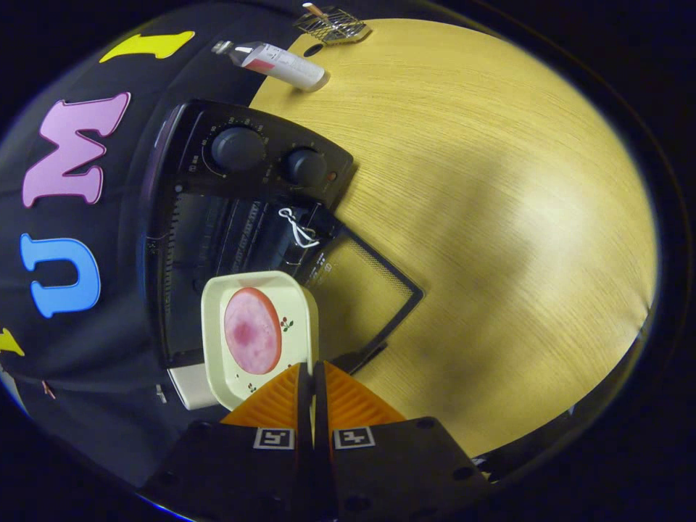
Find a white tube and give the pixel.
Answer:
[275,64]

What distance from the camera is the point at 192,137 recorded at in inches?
4.19

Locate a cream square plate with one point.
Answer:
(261,376)

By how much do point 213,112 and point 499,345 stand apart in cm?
29.9

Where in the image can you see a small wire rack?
(335, 25)

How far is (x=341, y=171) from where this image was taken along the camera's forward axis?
0.716 feet

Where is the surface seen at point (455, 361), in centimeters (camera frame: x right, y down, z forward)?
(10.7, 10.7, 19.2)

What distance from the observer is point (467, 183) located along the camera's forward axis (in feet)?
0.590

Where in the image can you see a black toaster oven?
(216, 238)

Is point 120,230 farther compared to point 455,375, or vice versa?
point 120,230

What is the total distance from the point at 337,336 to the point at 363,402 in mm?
185

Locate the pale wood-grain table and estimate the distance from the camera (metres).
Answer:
(492, 217), 0.171 metres

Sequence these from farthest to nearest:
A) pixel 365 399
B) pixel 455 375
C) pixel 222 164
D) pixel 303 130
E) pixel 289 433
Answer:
1. pixel 455 375
2. pixel 303 130
3. pixel 222 164
4. pixel 365 399
5. pixel 289 433

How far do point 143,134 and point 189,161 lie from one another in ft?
1.843

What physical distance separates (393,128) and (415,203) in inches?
3.90

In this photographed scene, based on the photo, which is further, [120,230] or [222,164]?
[120,230]

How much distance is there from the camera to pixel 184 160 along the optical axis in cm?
11.3

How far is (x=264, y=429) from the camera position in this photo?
60 millimetres

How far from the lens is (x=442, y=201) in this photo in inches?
7.73

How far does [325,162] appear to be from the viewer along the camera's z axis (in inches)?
7.21

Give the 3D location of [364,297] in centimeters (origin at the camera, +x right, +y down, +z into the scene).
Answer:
(1.8, 4.5, 25.3)

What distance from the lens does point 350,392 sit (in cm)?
10.3
